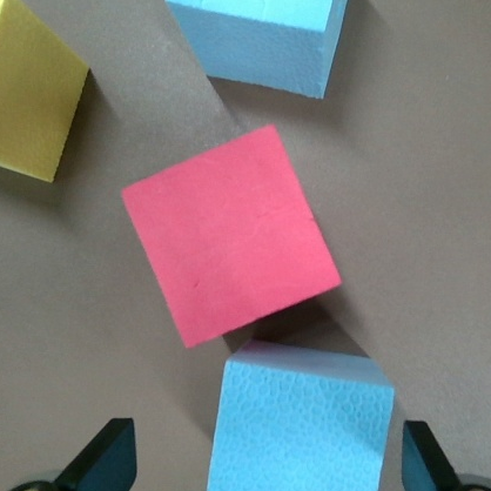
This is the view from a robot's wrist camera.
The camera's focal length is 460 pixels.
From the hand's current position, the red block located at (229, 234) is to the left.
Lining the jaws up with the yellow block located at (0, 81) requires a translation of 10.4 centimetres to the left and 13.6 centimetres up.
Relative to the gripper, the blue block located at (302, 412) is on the right.
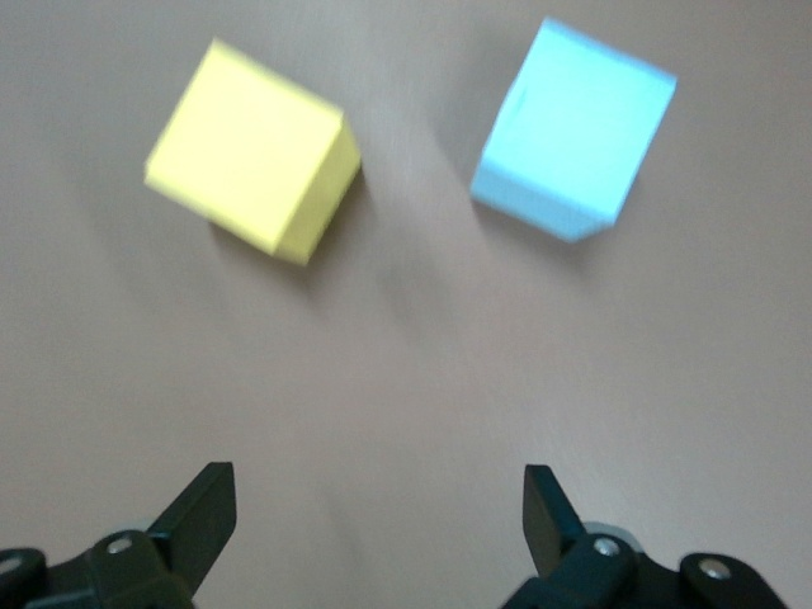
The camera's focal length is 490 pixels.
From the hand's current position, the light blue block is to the right.
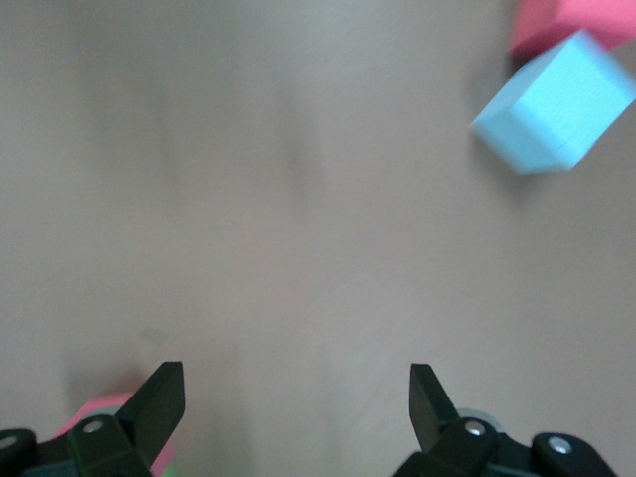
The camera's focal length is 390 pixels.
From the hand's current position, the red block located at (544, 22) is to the right.
